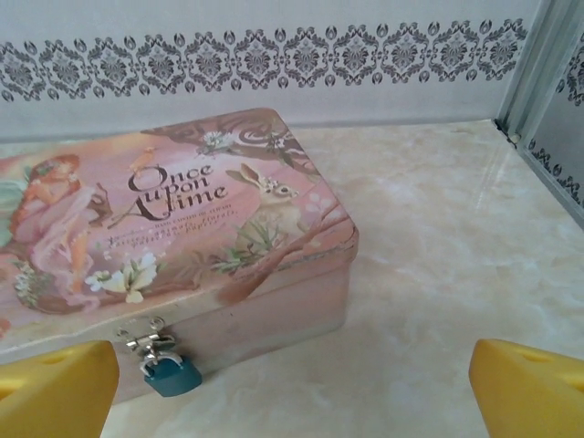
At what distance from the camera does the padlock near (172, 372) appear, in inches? Around 7.7 in.
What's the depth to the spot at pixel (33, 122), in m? The camera is 0.483 m from the spot at pixel (33, 122).
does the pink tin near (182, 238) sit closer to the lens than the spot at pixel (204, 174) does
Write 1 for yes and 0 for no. 1
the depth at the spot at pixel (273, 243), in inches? 7.7 in.
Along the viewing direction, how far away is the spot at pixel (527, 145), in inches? About 18.6 in from the camera.
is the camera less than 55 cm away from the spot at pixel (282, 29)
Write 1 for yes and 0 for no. 1
